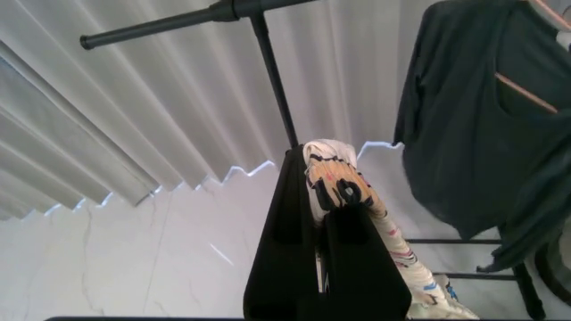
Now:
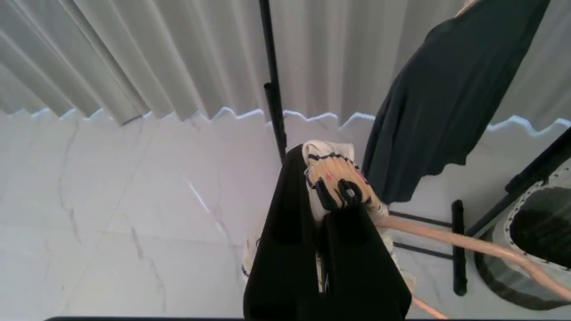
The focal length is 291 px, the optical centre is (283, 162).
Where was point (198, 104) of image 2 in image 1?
[206, 169]
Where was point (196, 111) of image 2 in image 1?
[206, 176]
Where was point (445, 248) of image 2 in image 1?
[504, 270]
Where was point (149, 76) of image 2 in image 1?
[154, 153]
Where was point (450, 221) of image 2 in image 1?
[498, 237]
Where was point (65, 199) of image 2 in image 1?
[92, 298]
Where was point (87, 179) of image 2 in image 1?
[111, 271]
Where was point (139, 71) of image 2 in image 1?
[144, 151]
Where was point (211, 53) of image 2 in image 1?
[212, 119]
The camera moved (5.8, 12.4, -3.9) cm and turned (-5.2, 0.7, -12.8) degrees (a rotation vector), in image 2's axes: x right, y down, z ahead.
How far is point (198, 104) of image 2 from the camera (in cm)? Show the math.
Match in image 1: (206, 169)
Lens distortion: small
Corrected for the turn = (206, 169) rotated by (5.2, -0.7, 12.8) degrees = (205, 125)
Disparity in y = 125 - 104 = 21 px
Pixels from centre = 125 - 162 = -37 px
Depth = (focal length * move down - pixels from centre * move ahead) / disparity = (291 * 12.4 - (-37) * (-3.9)) / 21 = (3608.4 - 144.3) / 21 = 3464.1 / 21 = 165.0 cm
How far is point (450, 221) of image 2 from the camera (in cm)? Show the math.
Match in image 1: (498, 237)
Lens distortion: small
Corrected for the turn = (498, 237) rotated by (5.2, -0.7, 12.8) degrees = (469, 253)
Disparity in y = 253 - 221 = 32 px
Pixels from centre = 253 - 162 = 91 px
Depth = (focal length * move down - pixels from centre * move ahead) / disparity = (291 * 12.4 - 91 * (-3.9)) / 32 = (3608.4 - (-354.9)) / 32 = 3963.3 / 32 = 123.9 cm
